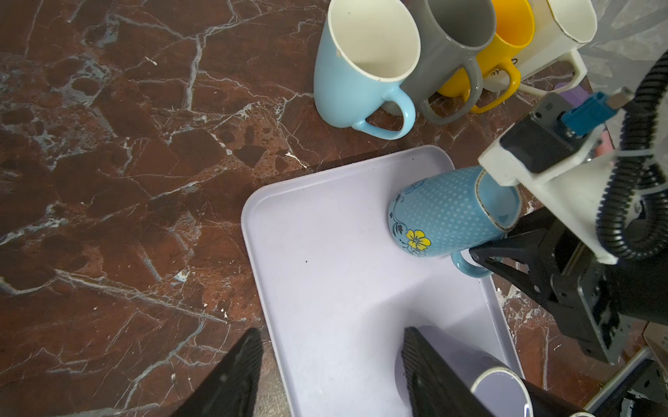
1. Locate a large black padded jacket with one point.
I don't see a large black padded jacket.
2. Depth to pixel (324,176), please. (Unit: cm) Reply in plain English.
From the lens, pixel (324,176) is about 26.0cm away.
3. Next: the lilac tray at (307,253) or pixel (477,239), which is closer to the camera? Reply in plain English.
When the lilac tray at (307,253) and pixel (477,239) are compared by distance to the camera, the closer is pixel (477,239).
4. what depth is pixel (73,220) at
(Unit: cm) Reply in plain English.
The z-distance from the camera to pixel (73,220) is 20.0cm.
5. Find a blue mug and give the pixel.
(441,216)
